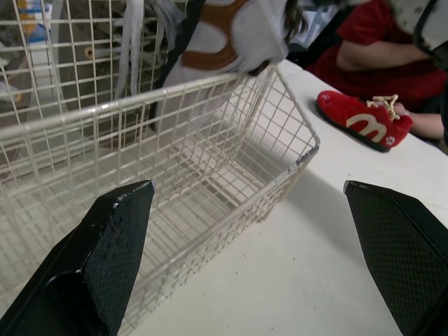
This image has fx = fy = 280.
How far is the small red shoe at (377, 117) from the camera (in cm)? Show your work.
Actual size ≈ 14.2 cm
Opposite edges: (332, 91), (406, 134)
Size in the image = √((406 - 332)² + (134 - 91)²) = 86 px
Distance = focal length · actual size / size in the image = 280 · 14.2 / 86 = 46.2 cm
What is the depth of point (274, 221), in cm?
28.2
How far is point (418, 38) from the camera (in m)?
0.23
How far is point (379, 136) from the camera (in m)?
0.46
